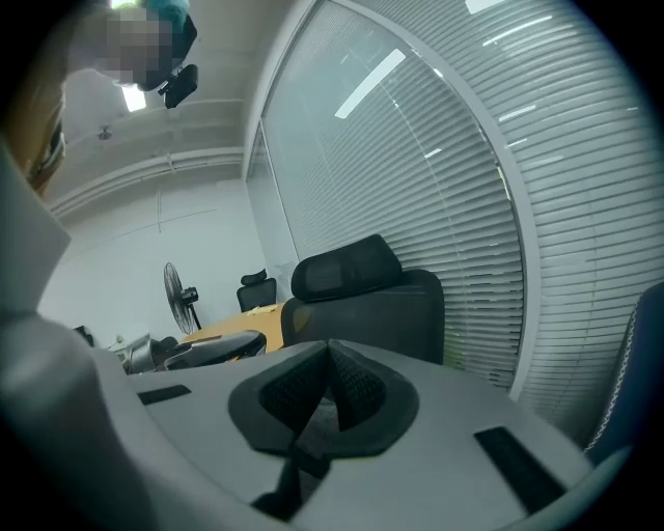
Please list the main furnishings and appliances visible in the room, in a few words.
Office chairs, wooden table, fan, window blinds
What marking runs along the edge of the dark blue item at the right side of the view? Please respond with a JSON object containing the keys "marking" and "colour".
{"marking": "line of stitching", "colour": "white"}
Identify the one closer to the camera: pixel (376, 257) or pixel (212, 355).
pixel (212, 355)
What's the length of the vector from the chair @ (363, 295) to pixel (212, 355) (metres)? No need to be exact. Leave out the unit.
0.38
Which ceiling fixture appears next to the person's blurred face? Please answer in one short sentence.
A lit ceiling light appears next to the person's blurred face.
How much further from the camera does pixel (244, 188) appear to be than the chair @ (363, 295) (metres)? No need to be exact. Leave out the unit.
1.66
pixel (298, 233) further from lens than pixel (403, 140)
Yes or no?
Yes
